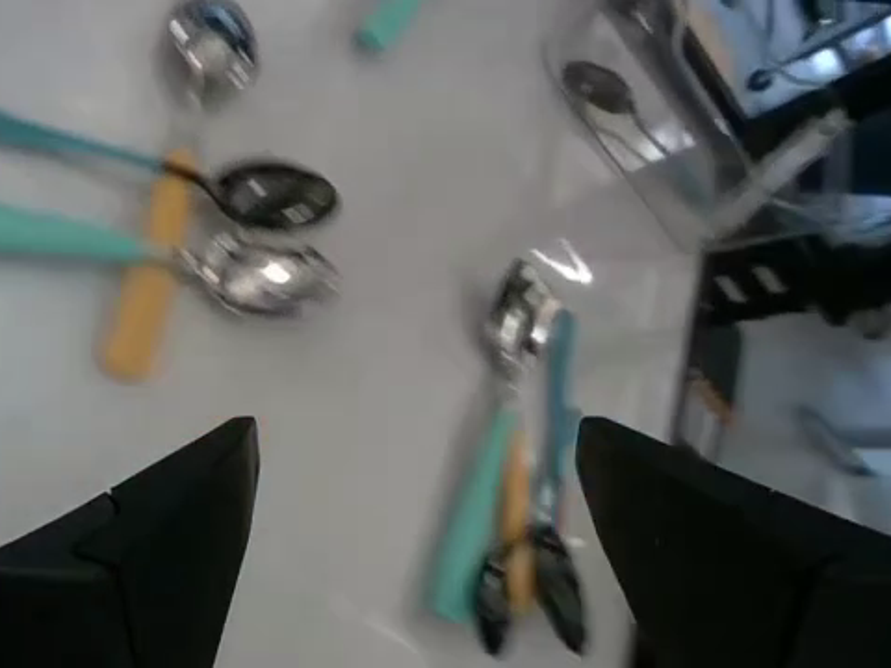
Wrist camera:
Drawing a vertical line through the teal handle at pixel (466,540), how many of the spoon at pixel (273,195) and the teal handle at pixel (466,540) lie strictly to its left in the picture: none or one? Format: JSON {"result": "one"}
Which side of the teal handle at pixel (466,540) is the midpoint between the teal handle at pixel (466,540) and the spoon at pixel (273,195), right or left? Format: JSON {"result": "left"}
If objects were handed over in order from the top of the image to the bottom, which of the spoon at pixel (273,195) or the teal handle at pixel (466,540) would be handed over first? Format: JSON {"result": "the spoon"}
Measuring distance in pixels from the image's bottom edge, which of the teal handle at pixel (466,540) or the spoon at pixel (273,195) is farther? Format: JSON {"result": "the spoon"}
